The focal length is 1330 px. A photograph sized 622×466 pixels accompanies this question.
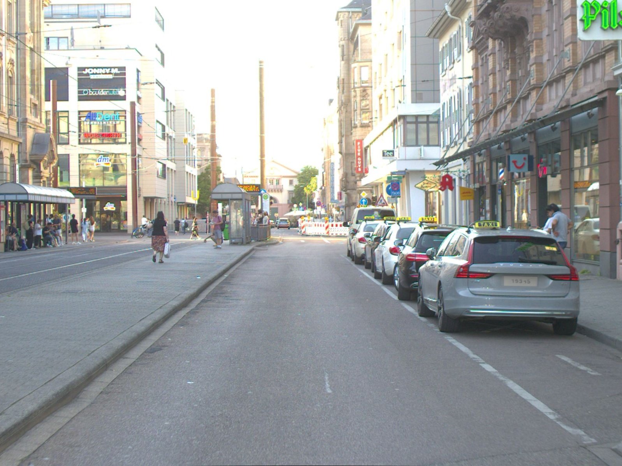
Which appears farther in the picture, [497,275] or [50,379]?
[497,275]

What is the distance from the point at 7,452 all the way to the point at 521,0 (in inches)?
1238

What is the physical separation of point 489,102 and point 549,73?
13.1 m

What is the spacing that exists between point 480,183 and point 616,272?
80.3 ft

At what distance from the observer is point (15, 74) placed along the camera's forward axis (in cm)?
7834

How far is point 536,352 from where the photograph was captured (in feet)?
52.7

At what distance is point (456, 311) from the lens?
18.0 m

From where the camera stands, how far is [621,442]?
950 centimetres

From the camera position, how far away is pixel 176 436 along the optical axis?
9.50 m

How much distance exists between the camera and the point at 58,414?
10.1 meters

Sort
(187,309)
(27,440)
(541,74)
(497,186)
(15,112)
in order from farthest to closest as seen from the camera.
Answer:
1. (15,112)
2. (497,186)
3. (541,74)
4. (187,309)
5. (27,440)

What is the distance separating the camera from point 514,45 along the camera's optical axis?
45.1 meters

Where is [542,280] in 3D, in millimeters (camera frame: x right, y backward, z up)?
(3023, -17463, -621)

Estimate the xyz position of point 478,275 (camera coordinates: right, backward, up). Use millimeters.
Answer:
(2212, -17584, -564)

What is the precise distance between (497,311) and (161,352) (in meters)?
4.69

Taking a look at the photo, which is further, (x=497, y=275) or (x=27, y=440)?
(x=497, y=275)

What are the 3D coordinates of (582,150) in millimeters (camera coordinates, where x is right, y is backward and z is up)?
(6695, -32968, 2041)

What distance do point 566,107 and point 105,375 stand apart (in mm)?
24552

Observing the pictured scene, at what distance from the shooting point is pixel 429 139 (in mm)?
78245

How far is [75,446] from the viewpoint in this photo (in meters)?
9.05

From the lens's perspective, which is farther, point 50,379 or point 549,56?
point 549,56

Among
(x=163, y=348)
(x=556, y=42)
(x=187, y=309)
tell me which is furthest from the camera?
(x=556, y=42)

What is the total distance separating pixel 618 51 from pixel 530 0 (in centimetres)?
865
